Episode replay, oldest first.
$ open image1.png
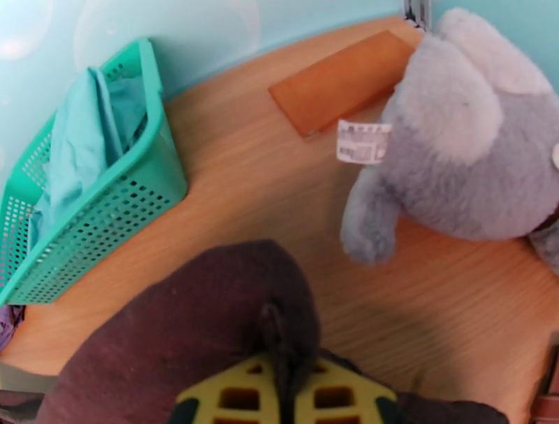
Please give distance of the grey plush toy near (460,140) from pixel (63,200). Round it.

32 centimeters

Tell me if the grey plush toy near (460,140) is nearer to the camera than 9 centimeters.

no

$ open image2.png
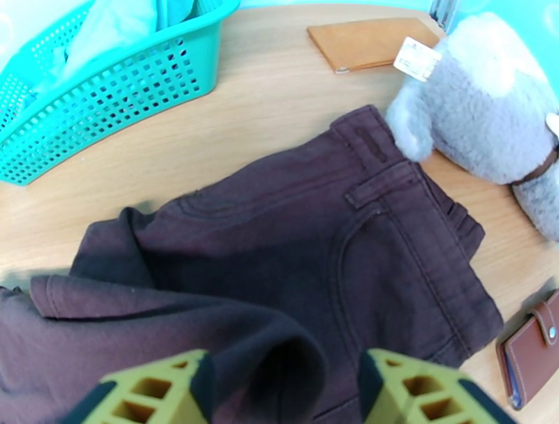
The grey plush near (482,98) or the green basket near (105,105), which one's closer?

the grey plush

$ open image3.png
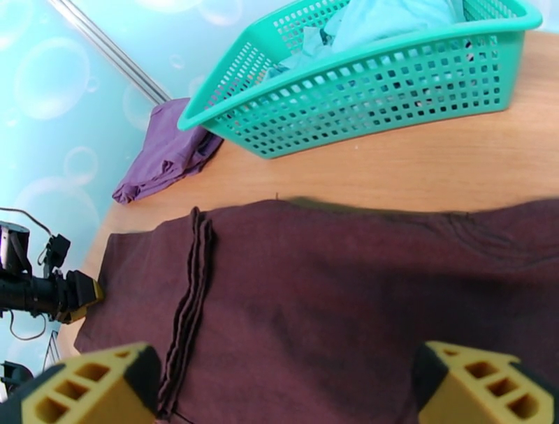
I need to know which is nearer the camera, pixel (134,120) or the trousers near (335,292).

the trousers near (335,292)

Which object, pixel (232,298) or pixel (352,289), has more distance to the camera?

pixel (232,298)

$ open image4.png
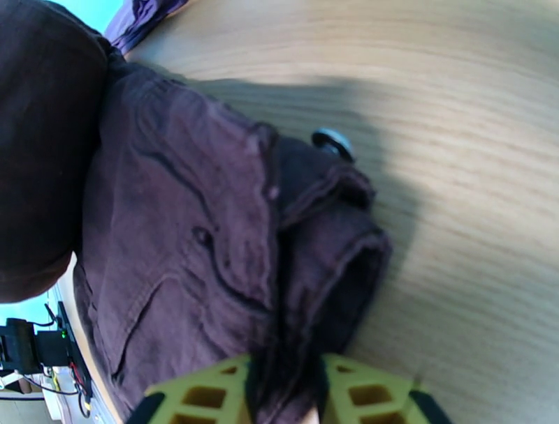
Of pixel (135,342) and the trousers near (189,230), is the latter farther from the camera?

no

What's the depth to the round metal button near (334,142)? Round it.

10 centimeters

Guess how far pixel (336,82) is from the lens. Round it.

11 centimeters

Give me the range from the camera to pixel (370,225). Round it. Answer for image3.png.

19 centimeters

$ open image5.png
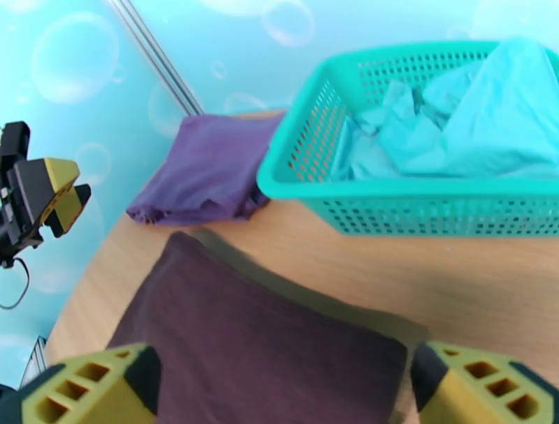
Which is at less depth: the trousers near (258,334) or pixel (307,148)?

the trousers near (258,334)

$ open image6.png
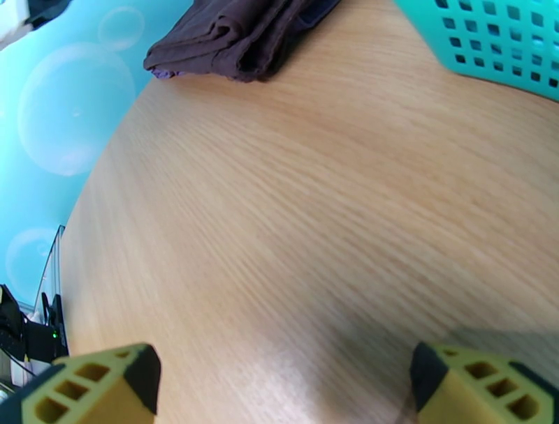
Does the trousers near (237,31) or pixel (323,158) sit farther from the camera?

the trousers near (237,31)

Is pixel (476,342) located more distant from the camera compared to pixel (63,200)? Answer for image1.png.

no

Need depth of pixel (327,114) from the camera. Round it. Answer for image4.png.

11 centimeters

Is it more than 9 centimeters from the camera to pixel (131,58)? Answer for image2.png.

yes

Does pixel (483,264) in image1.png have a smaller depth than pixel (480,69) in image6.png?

no

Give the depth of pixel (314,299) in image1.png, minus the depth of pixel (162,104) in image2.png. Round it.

-4 centimeters

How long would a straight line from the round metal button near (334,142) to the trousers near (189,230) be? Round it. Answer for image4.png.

7 centimeters

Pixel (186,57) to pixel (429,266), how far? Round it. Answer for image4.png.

21 centimeters

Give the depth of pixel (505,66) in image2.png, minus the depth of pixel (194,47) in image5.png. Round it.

-42 centimeters

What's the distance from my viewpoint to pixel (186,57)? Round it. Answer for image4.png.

19 centimeters

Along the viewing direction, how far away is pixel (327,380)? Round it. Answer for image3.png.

16 centimeters

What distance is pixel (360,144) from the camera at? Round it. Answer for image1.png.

15 centimeters

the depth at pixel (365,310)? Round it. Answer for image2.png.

17 centimeters

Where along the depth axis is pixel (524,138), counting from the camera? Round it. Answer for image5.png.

16 centimeters

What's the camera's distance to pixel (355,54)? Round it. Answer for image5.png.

33 centimeters

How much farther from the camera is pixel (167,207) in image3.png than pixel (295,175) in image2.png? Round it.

22 centimeters

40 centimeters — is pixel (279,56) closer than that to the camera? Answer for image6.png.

yes

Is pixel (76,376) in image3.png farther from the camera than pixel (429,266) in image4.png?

no

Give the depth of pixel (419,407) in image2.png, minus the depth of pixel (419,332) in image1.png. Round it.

-12 centimeters

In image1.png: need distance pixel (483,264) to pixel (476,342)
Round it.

6 centimeters

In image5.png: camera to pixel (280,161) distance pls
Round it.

25 centimeters

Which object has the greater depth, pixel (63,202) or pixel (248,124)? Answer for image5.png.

pixel (248,124)

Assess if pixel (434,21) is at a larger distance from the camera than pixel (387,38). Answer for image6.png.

no

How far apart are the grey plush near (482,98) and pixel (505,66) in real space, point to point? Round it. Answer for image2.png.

4 centimeters

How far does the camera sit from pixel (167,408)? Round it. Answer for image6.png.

16 centimeters

